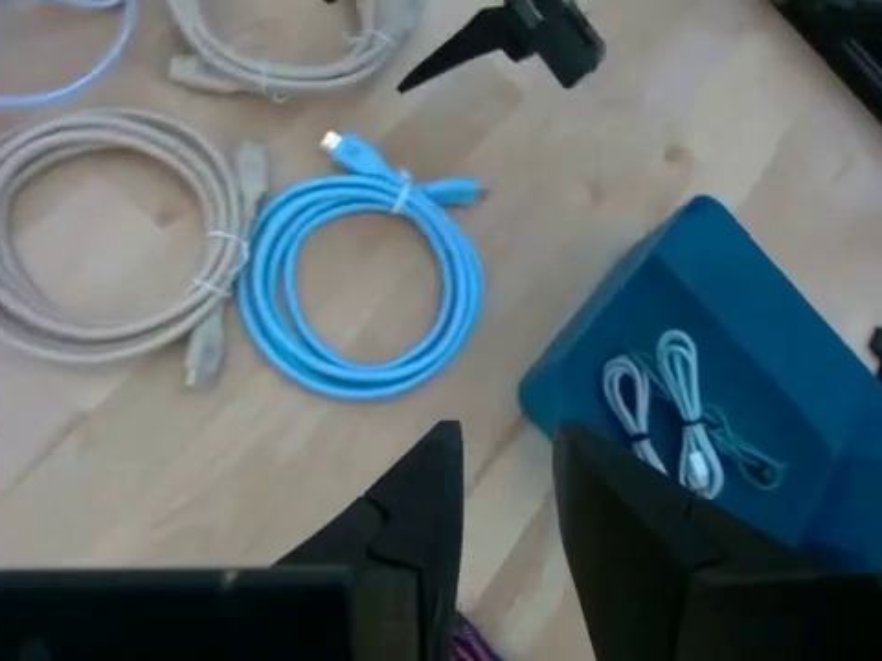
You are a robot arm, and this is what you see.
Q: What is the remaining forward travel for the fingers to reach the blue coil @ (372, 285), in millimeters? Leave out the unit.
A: 271
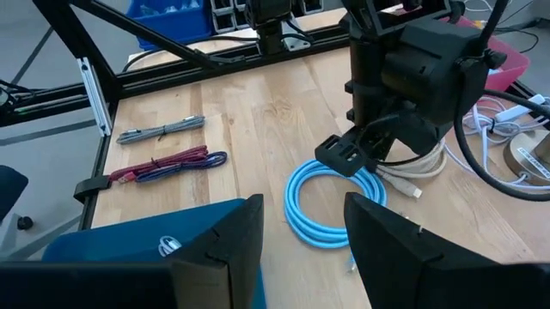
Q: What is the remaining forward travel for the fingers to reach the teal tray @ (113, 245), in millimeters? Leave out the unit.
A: 205
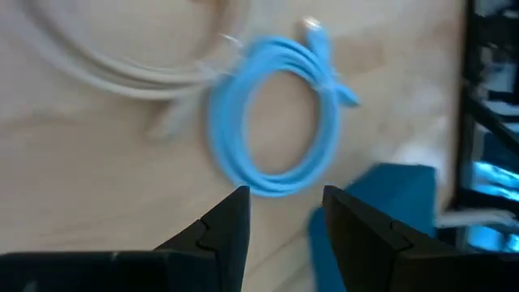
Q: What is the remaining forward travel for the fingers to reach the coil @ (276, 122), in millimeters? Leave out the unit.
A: 151
